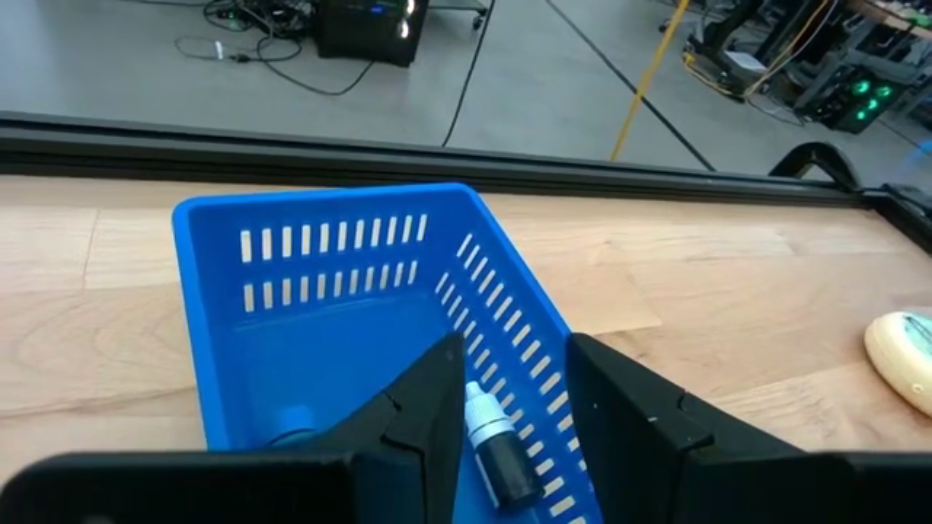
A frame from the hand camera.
- Give the along-axis distance from the fingertip plane to the blue basket at (335, 277). [inches] Use a full sentence.
- For the fingertips to be even with the blue basket at (335, 277), the arm must advance 3.6 in.
- Give the along-axis distance from the fingertip plane to the small bottle at (513, 482). [inches] Use a full sentence.
- For the fingertips to be even with the small bottle at (513, 482), the arm must advance 1.2 in.
- Give the along-axis distance from the fingertip plane to the white cap at (487, 419). [inches] Use a full sentence.
- For the fingertips to be even with the white cap at (487, 419), the arm must advance 2.0 in.
- How far should the hand move laterally to line up with the blue basket at (335, 277) in inches? Use a full sentence.
- The arm's lateral step to align the jaws with the blue basket at (335, 277) is 2.7 in to the left.
- The white cap at (487, 419) is the target. How far do I shift sideways and vertically to align in inches? Use a full sentence.
- To aim the arm at the white cap at (487, 419), jog it 0.2 in to the left and 2.3 in down.
